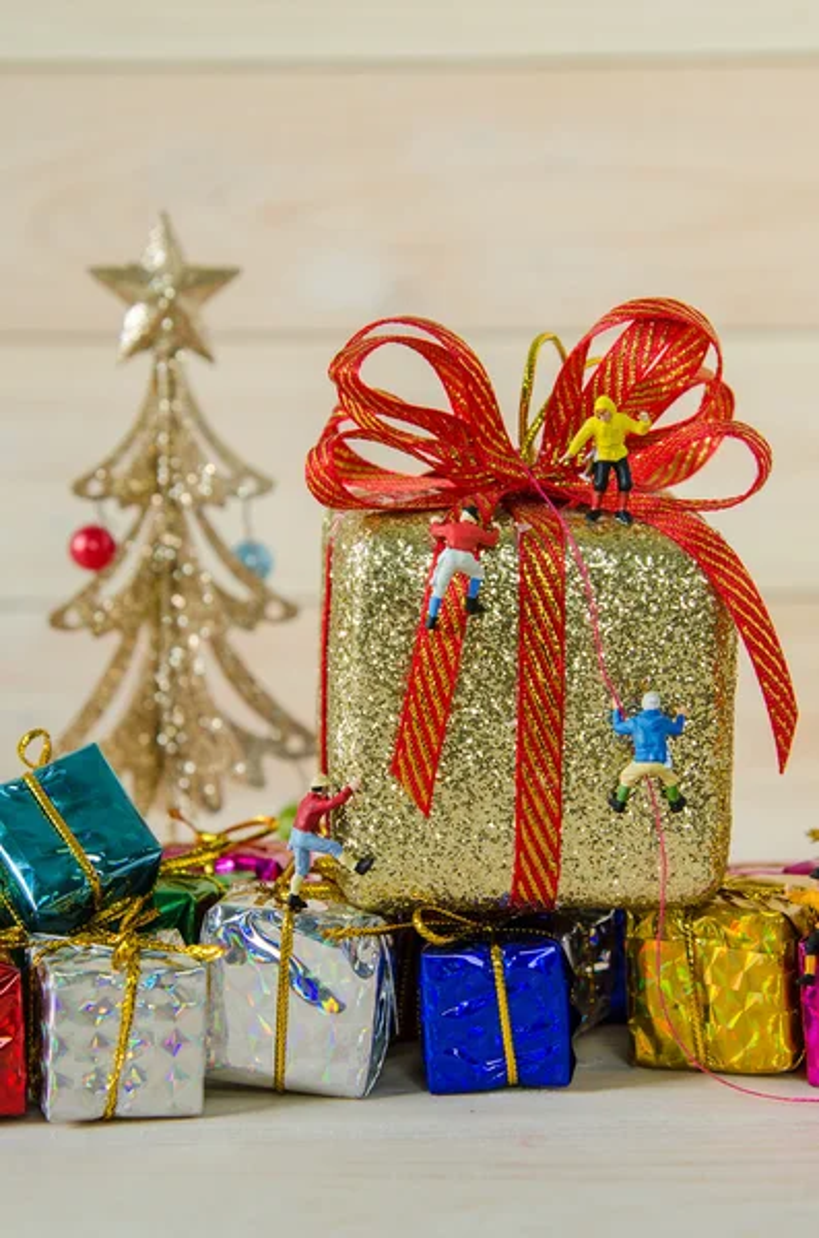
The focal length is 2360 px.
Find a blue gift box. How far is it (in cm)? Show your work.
Location: (481, 1016)
Endpoints: (421, 1007), (572, 1024)
Apparent size = √((572 − 421)² + (1024 − 1007)²) = 152 px
Physical size ≈ 2.4 cm
Distance from the camera = focal length × physical size ÷ apparent size = 2360 × 2.4 ÷ 152 = 37.3 cm
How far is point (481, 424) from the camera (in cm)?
38.4
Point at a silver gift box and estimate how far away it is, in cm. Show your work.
Location: (314, 997)
Endpoints: (217, 904), (374, 1084)
Apparent size = √((374 − 217)² + (1084 − 904)²) = 239 px
Physical size ≈ 3.8 cm
Distance from the camera = focal length × physical size ÷ apparent size = 2360 × 3.8 ÷ 239 = 37.5 cm
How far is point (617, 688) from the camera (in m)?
0.370
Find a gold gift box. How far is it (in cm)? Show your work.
Location: (483, 719)
Endpoints: (331, 686), (731, 756)
Apparent size = √((731 − 331)² + (756 − 686)²) = 406 px
Physical size ≈ 6.4 cm
Distance from the camera = focal length × physical size ÷ apparent size = 2360 × 6.4 ÷ 406 = 37.2 cm
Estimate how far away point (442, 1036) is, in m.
0.373
